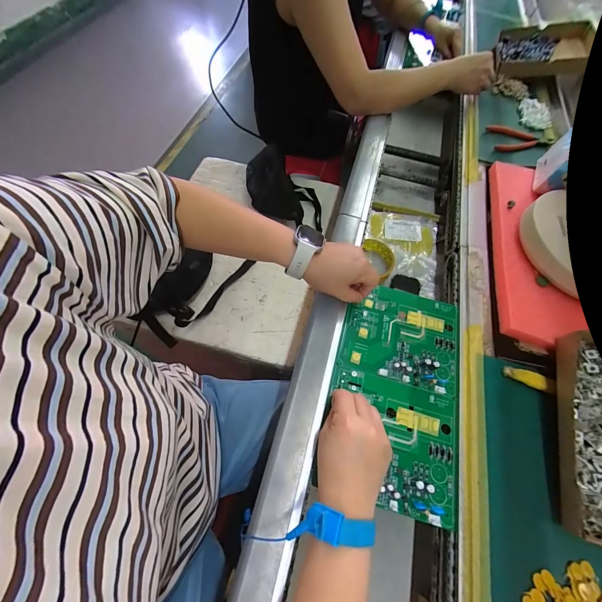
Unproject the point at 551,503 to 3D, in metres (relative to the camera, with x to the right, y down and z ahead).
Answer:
(0.278, 0.224, 0.315)

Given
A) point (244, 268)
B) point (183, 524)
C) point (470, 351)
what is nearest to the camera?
point (183, 524)

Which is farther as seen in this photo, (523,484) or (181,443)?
(523,484)

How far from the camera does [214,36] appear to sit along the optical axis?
2.06m

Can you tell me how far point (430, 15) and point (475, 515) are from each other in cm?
108.2

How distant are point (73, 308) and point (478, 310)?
0.48 meters

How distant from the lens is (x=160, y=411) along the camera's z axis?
0.842 feet

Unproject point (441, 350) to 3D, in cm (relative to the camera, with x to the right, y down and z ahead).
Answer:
(19.6, 6.8, 39.6)

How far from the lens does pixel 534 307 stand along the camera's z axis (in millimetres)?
392

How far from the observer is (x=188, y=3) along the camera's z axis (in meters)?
1.89

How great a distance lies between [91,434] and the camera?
7.64 inches

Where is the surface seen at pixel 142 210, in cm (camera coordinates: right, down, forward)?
(-15.9, -9.0, 28.4)

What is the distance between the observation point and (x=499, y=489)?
32.4 centimetres

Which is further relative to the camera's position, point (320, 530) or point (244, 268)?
point (244, 268)

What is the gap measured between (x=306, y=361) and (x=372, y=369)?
8.9 centimetres

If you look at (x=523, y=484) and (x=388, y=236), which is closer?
(x=523, y=484)

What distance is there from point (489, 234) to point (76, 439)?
1.897 ft

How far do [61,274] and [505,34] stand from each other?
1.20 m

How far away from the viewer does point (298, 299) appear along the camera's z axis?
66.5 cm

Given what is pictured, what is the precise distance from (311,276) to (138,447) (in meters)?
0.24

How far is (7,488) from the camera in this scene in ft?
0.50

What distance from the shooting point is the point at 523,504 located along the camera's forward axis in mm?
317

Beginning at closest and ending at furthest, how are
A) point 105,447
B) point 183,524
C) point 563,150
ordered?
point 105,447 → point 183,524 → point 563,150
